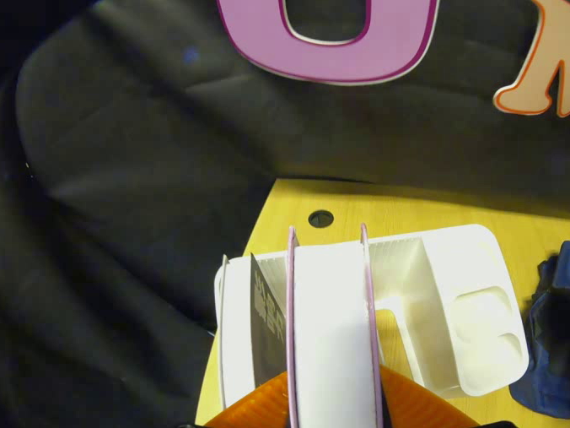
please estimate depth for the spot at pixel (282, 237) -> 0.538 m
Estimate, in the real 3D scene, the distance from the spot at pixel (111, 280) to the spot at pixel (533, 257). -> 0.945 m
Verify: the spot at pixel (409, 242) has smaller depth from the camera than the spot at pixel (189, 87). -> yep
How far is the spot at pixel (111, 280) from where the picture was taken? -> 0.494 m
